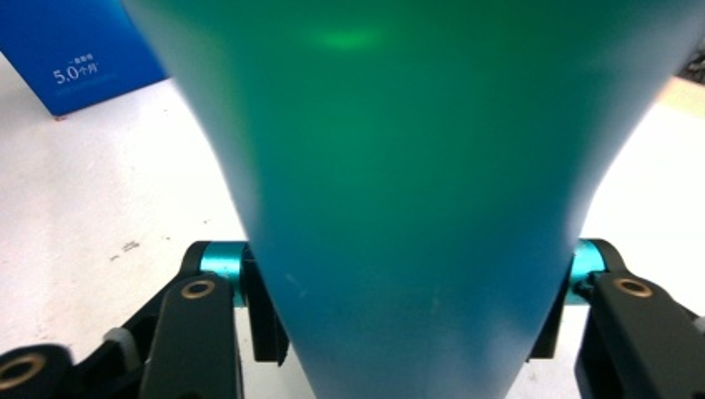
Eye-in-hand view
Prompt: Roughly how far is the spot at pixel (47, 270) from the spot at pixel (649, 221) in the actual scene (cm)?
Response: 32.6 cm

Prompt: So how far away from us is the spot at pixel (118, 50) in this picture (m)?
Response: 0.308 m

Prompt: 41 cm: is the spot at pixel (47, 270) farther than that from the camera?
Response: No

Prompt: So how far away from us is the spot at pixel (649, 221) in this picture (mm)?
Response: 188 mm

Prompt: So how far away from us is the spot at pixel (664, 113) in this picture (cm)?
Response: 24.9 cm

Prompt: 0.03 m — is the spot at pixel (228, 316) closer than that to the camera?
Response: No

